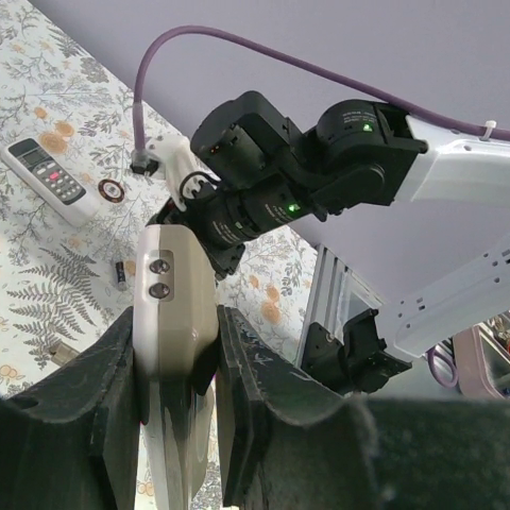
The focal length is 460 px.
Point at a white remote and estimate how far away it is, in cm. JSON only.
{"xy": [26, 158], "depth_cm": 56.8}
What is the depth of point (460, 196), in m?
0.38
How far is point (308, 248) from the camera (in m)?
0.88
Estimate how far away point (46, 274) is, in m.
0.52
